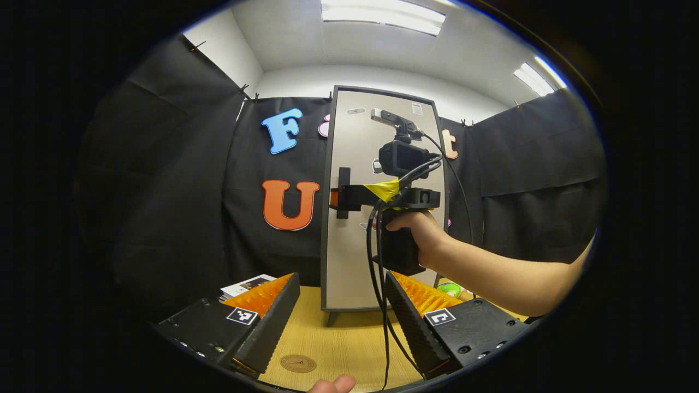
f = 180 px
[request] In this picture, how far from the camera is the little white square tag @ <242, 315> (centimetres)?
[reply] Somewhere near 6.2 centimetres.
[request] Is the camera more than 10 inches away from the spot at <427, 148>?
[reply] yes
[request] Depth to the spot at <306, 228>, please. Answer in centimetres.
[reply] 83.0 centimetres, roughly.
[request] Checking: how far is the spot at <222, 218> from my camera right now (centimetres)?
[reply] About 75.7 centimetres.
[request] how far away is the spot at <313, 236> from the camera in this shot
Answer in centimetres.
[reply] Its depth is about 82.5 centimetres.
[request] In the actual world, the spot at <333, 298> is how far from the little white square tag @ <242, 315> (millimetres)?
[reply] About 443 millimetres, straight-line.
